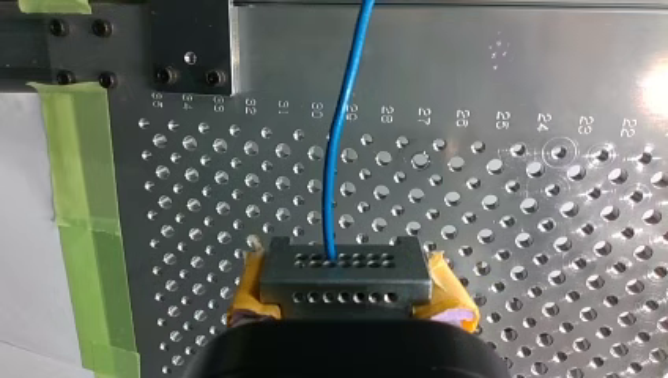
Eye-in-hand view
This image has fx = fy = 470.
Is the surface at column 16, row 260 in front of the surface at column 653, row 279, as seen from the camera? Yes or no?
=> no
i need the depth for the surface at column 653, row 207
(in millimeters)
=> about 244 mm
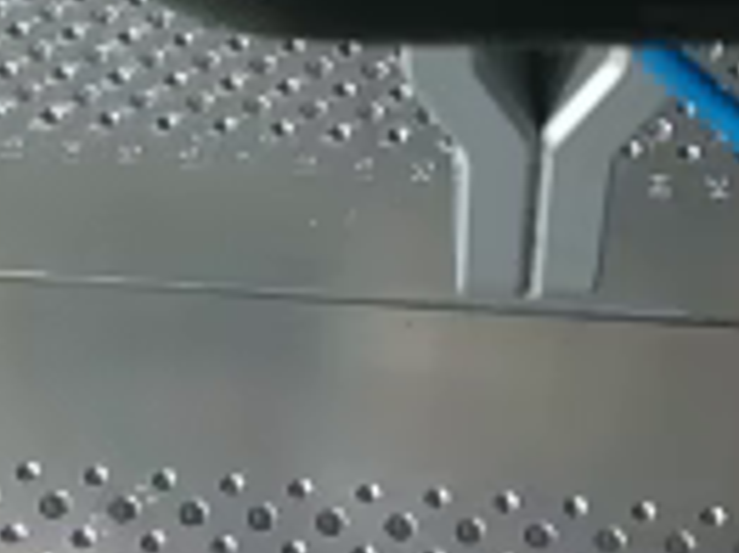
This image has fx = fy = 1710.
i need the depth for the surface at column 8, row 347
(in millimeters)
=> about 533 mm
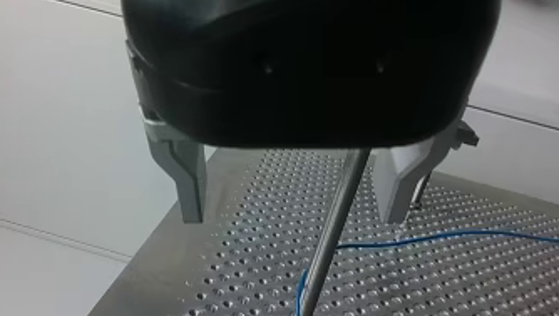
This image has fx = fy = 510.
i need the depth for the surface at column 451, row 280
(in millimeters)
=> about 481 mm
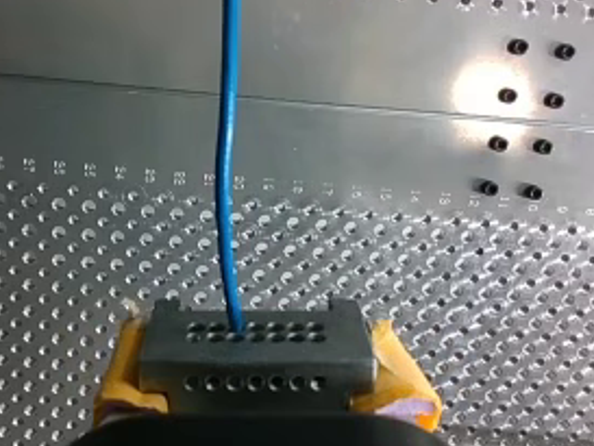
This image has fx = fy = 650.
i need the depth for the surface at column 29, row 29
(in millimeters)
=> about 403 mm
